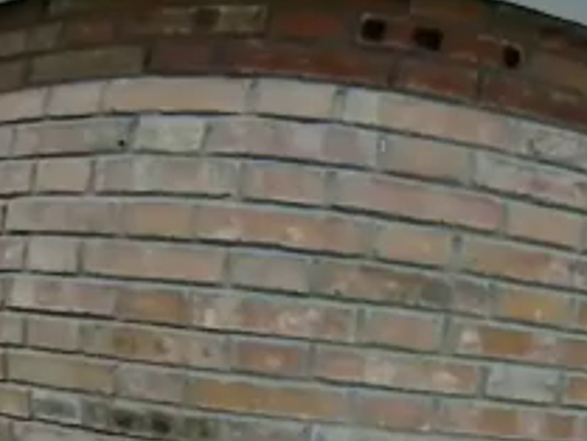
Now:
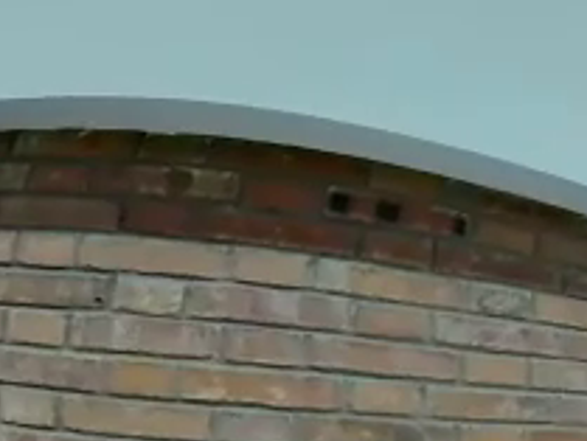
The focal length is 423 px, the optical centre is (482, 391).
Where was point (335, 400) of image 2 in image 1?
[358, 244]
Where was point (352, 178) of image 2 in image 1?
[390, 4]
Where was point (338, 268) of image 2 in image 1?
[368, 99]
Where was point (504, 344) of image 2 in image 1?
[556, 196]
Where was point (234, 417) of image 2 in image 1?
[250, 258]
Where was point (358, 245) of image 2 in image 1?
[391, 75]
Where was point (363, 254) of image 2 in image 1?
[397, 84]
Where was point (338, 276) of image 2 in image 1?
[368, 108]
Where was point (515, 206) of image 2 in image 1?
[580, 42]
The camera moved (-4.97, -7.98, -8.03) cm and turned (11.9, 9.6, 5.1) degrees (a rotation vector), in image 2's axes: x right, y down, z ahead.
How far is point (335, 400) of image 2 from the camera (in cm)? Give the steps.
In image 1: (358, 244)
Lens distortion: too large to triangulate
Estimated depth ≈ 60.9 cm
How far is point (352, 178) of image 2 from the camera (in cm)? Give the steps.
In image 1: (390, 4)
Lens distortion: too large to triangulate
Estimated depth ≈ 60.4 cm
